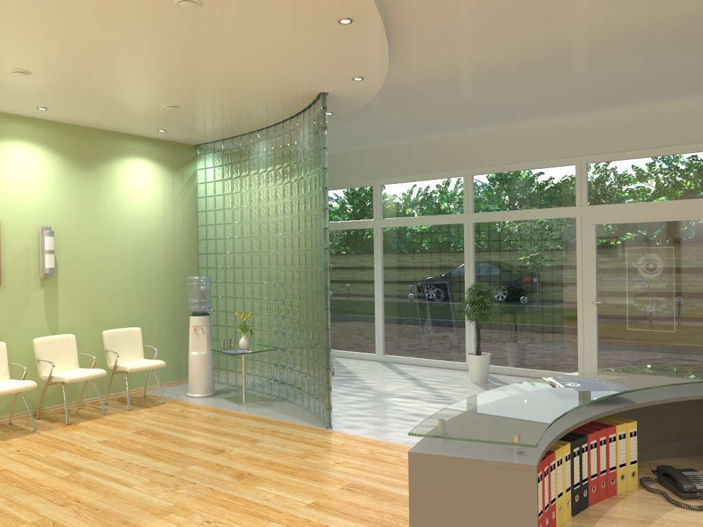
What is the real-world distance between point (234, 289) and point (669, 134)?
5.79 metres

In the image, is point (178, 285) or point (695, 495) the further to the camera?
point (178, 285)

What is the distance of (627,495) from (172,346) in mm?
6865

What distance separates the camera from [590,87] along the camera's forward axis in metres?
6.56

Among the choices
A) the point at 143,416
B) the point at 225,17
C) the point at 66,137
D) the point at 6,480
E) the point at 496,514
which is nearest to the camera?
the point at 496,514

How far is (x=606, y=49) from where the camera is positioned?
5360 mm

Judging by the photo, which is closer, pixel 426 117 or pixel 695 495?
pixel 695 495

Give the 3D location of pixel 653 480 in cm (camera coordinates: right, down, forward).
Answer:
(129, 93, 259)

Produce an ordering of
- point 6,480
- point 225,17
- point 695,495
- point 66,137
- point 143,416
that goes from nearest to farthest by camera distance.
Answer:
point 695,495, point 225,17, point 6,480, point 143,416, point 66,137

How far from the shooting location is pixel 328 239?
606 centimetres

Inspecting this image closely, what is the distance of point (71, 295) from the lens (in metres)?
7.21

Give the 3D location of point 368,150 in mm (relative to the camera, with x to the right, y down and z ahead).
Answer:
(276, -1850, 9974)

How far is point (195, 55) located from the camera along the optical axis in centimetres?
490

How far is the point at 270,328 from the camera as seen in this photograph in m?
7.61

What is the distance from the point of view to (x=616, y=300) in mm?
7834

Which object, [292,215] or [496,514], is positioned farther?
[292,215]

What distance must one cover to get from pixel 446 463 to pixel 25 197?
6426 mm

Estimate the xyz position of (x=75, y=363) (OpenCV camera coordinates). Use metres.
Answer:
(-3.18, 1.15, 7.00)

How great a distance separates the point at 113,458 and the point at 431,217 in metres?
5.80

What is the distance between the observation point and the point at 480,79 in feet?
20.4

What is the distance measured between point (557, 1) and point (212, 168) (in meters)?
5.38

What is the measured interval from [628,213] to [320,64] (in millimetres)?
4660

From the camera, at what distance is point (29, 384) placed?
6.11m
